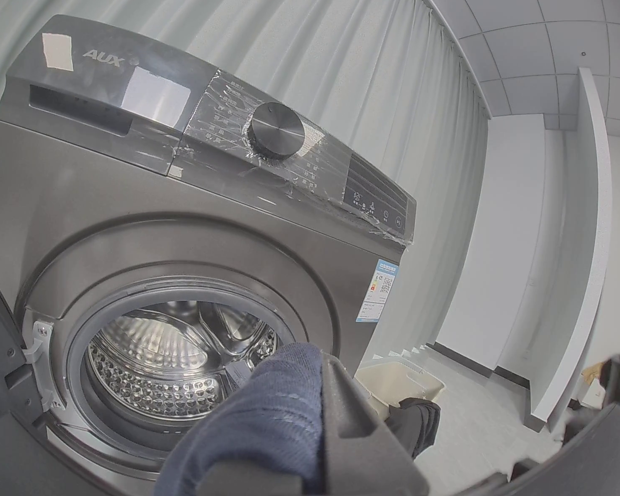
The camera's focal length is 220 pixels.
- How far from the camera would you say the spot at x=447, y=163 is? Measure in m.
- 1.462 m
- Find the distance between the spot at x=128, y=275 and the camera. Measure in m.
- 0.173 m
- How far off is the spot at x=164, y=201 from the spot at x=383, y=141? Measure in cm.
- 112.5 cm
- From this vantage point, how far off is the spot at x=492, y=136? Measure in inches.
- 77.8 in
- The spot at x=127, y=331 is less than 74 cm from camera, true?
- Yes
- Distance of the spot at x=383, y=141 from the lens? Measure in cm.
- 102.7 cm
